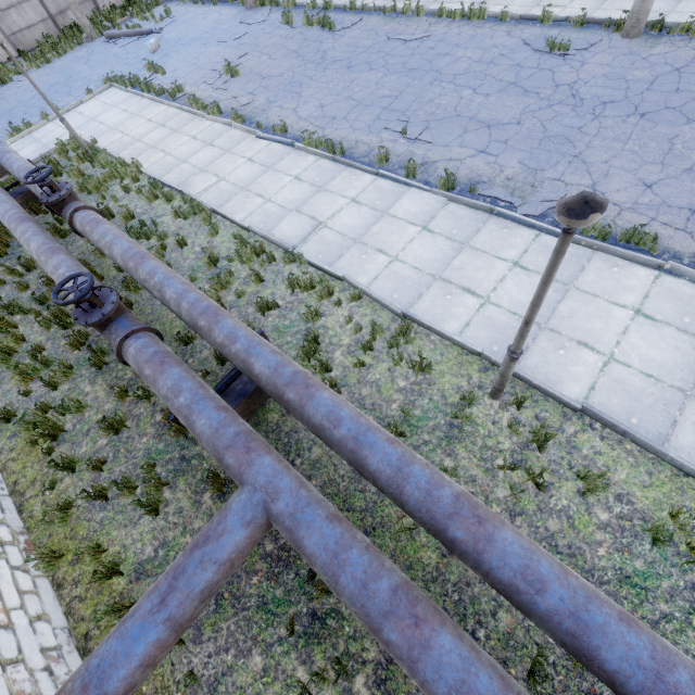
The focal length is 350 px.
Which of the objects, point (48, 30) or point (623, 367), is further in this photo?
point (48, 30)

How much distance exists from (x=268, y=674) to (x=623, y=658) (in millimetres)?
3588

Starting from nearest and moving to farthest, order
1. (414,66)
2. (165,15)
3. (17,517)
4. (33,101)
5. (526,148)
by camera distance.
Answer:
(17,517) < (526,148) < (414,66) < (33,101) < (165,15)

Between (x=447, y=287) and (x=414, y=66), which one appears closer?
(x=447, y=287)

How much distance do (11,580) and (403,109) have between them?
1279 centimetres

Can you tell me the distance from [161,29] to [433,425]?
80.5 ft

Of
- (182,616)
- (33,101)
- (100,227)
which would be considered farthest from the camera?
(33,101)

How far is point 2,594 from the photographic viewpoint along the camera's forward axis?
430 centimetres

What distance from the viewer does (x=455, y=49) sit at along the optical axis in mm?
11344

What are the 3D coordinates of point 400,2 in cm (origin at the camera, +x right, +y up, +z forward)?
(219, 1433, 1445)

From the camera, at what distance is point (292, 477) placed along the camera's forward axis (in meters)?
3.93

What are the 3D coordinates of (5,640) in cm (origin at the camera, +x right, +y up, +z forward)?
(-384, -329, 390)

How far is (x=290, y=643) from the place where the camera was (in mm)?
4121

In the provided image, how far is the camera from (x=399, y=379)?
222 inches

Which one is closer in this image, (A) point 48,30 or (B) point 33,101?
(B) point 33,101

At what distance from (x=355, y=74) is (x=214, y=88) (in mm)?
5590

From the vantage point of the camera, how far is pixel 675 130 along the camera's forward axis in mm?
7500

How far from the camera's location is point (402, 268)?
6.85 m

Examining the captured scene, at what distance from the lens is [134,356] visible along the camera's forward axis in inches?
205

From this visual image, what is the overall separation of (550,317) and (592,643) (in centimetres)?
433

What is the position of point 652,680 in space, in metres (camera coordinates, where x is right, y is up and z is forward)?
(2.28, -2.49, 2.60)

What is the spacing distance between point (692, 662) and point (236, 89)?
16794 millimetres

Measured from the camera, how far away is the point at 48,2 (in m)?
20.9
